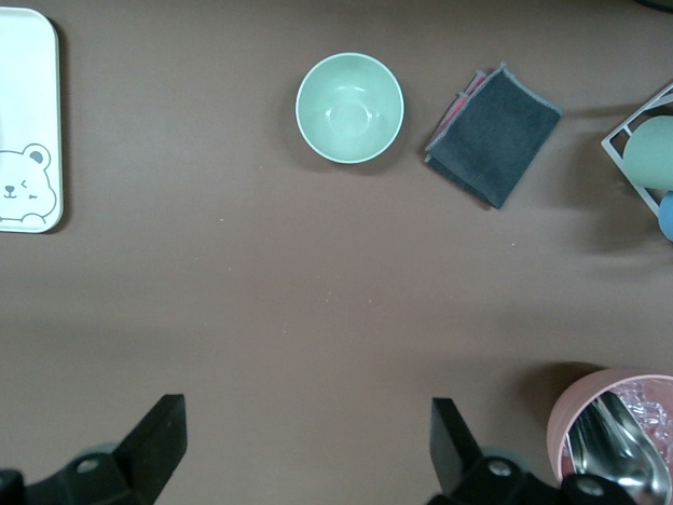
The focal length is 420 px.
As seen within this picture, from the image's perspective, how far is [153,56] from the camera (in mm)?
515

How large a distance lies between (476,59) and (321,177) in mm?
238

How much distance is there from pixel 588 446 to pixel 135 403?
1.903 ft

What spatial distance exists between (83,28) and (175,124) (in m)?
0.16

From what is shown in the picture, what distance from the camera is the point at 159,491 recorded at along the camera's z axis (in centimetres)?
12.8

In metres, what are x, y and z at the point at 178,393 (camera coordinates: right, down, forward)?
(-0.213, 0.190, 0.560)

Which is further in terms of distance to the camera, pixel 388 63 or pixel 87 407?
pixel 87 407

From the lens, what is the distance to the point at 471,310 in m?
0.54

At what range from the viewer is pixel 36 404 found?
565mm

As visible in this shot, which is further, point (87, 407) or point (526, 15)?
point (87, 407)

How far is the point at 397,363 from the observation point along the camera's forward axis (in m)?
0.55

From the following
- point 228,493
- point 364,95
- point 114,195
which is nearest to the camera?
point 364,95

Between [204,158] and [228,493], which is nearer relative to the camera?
[204,158]

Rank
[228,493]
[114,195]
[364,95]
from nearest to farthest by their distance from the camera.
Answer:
1. [364,95]
2. [114,195]
3. [228,493]

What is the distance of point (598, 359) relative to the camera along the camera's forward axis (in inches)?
21.49

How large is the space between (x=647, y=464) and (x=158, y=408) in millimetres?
575

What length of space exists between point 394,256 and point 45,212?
1.477 ft

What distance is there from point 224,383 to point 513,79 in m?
0.53

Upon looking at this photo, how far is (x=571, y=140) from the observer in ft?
1.70

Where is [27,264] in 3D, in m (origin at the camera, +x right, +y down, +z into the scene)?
(-0.405, 0.016, 0.545)

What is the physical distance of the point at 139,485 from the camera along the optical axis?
0.12 metres

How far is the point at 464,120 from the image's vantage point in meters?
0.50

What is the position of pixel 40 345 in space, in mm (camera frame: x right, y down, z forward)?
(-397, 125, 556)
